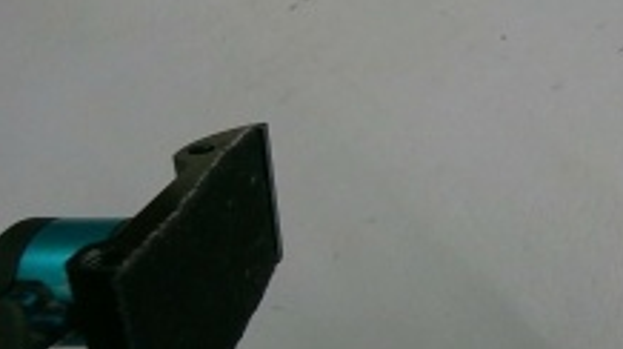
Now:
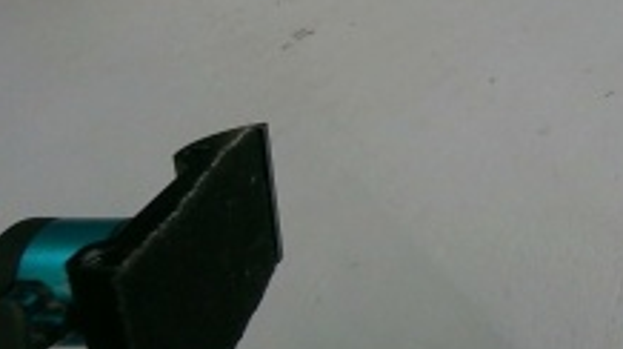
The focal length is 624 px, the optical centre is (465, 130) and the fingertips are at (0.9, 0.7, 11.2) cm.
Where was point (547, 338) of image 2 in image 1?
[555, 319]
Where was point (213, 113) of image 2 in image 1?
[222, 75]
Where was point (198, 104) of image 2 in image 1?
[206, 66]
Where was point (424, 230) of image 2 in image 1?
[439, 186]
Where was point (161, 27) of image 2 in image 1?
out of view
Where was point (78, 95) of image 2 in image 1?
[83, 60]
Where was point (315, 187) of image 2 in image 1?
[329, 146]
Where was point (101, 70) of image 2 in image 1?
[105, 34]
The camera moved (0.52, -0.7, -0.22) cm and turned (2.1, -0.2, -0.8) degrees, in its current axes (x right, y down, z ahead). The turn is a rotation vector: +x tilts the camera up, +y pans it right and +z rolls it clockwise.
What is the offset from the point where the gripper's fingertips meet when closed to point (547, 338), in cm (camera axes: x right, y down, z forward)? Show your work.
In image 1: (555, 319)
Lens distortion: small
With the camera's turn undone = (555, 319) rotated by (-2.1, 0.2, 0.8) degrees = (555, 346)
Parallax in x = 555 - 547 = 8 px, too small to triangulate
Estimated depth ≈ 16.5 cm
Right of the camera = (x - centre x) × depth / focal length = (547 - 465) × 16.5 / 624 = 2.2 cm
Down from the camera = (y - centre y) × depth / focal length = (338 - 130) × 16.5 / 624 = 5.5 cm
Offset = (right, down, depth) - fingertips = (2.2, 5.5, 16.5) - (0.9, 0.7, 11.2) = (1.3, 4.8, 5.3) cm
Is that point where the fingertips would close? no
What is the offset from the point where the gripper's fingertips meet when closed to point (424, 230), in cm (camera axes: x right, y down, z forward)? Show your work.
In image 1: (439, 186)
Lens distortion: small
With the camera's turn undone = (439, 186) rotated by (-2.1, 0.2, 0.8) degrees = (440, 209)
Parallax in y = 209 - 230 = -21 px
Pixels from centre = 209 - 130 = 79 px
Depth = (focal length × move down - pixels from centre × move ahead) / parallax = (624 × (-0.7) - 79 × (-0.22)) / (-21) = (-436.8 - (-17.38)) / (-21) = -419.42 / (-21) = 20.0 cm
Right of the camera = (x - centre x) × depth / focal length = (424 - 465) × 20.0 / 624 = -1.3 cm
Down from the camera = (y - centre y) × depth / focal length = (230 - 130) × 20.0 / 624 = 3.2 cm
Offset = (right, down, depth) - fingertips = (-1.3, 3.2, 20.0) - (0.9, 0.7, 11.2) = (-2.2, 2.5, 8.8) cm
Is that point where the fingertips would close? no
